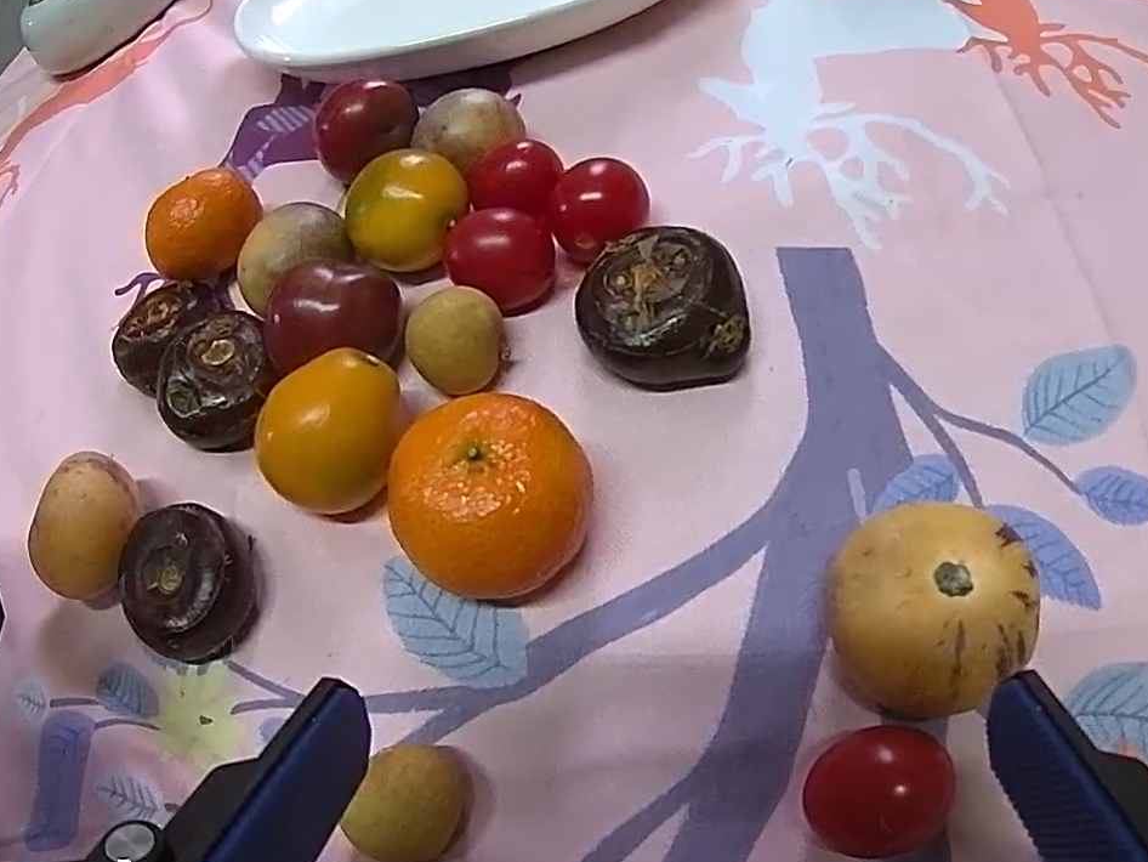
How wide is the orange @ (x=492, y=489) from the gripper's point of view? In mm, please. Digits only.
44
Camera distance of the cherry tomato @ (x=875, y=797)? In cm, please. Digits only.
12.9
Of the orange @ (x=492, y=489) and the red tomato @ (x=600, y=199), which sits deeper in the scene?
red tomato
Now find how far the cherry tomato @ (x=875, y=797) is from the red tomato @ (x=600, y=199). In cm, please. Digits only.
17.1
